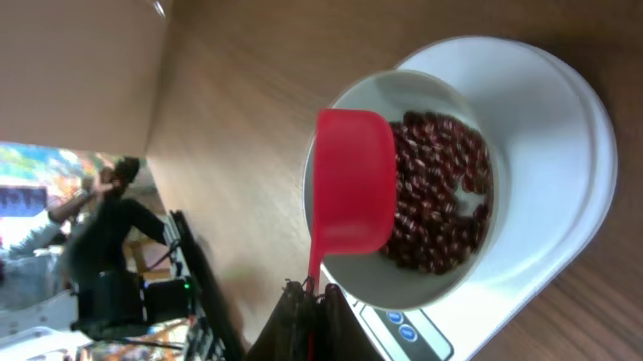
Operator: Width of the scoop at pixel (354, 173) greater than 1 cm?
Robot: Yep
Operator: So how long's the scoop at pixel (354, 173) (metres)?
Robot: 0.047 m or so.
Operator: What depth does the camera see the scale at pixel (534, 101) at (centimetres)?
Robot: It's roughly 15.4 cm from the lens.
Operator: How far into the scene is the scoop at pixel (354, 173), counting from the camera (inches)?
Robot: About 3.9 in from the camera.
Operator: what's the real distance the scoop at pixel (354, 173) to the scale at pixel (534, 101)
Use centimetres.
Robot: About 11.3 cm apart.
